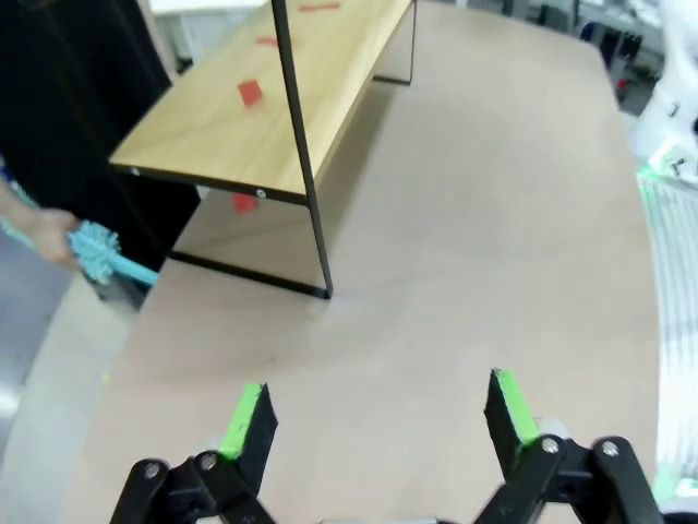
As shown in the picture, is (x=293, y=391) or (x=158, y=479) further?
(x=293, y=391)

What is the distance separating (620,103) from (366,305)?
2.637 metres

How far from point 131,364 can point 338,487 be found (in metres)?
0.248

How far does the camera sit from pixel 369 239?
1.448ft

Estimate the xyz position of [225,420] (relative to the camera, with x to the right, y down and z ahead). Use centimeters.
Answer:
(-12.1, 14.4, 34.2)

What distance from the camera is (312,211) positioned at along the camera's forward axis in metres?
0.280

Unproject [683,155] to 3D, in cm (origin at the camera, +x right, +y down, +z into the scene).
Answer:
(74.6, -25.5, 64.4)

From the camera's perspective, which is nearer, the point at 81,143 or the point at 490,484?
the point at 490,484

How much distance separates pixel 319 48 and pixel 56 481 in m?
1.667

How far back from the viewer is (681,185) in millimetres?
668

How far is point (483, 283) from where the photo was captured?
1.350 ft

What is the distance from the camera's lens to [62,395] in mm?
1224

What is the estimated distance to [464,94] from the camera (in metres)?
0.583

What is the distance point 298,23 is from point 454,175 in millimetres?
273

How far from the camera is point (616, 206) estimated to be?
466mm

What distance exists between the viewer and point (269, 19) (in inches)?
16.56

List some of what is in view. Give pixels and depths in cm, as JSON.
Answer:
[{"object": "teal brush", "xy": [96, 249], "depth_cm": 56.3}, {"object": "shelf", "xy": [263, 121], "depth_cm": 30.8}]

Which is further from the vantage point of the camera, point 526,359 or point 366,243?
point 366,243
